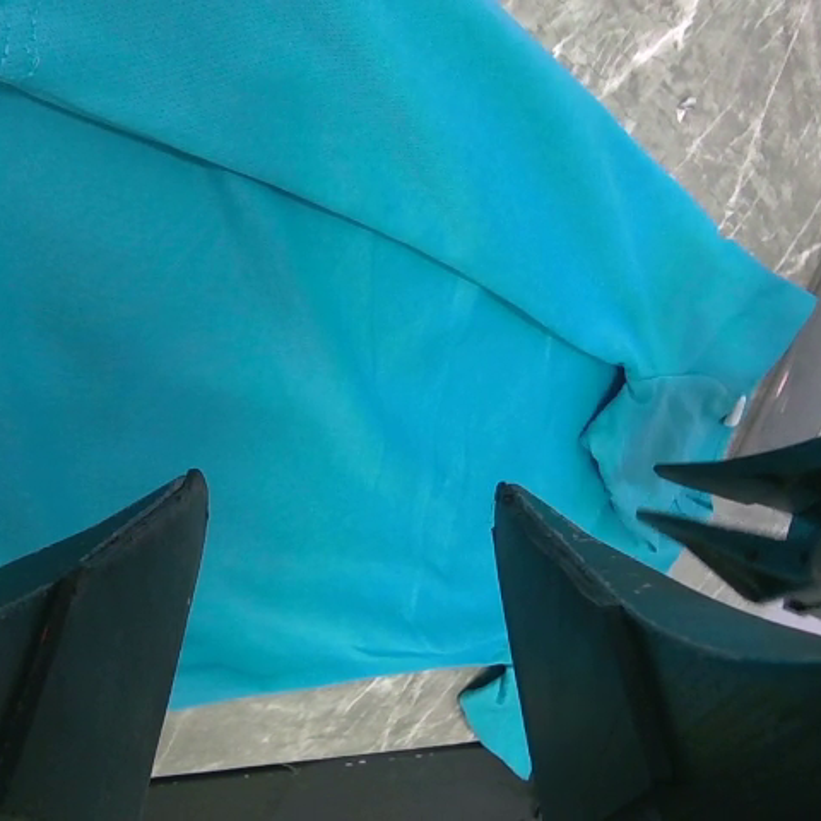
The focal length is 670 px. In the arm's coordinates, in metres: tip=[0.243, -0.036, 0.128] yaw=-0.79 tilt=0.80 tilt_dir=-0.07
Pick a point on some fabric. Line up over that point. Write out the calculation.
Fabric: pixel (330, 255)
Going straight down, the gripper lands at: (156, 361)
Offset right in the picture ≈ 0.072 m
Offset up in the picture ≈ 0.031 m
Picture right, in the arm's axes = (cos(yaw), sin(yaw)) = (cos(-0.79), sin(-0.79)) = (0.704, -0.710)
Picture up, in the arm's axes = (-sin(yaw), cos(yaw)) = (0.710, 0.704)
Move = offset right · picture right + offset up · picture up = 0.072 · (0.704, -0.710) + 0.031 · (0.710, 0.704) = (0.073, -0.029) m
Goal = tip + move = (0.243, -0.036) + (0.073, -0.029) = (0.316, -0.065) m
Distance to move = √(0.073² + (-0.029)²) = 0.079 m
Lined up to begin with (within 0.02 m)? 0.079 ≥ 0.02, so no
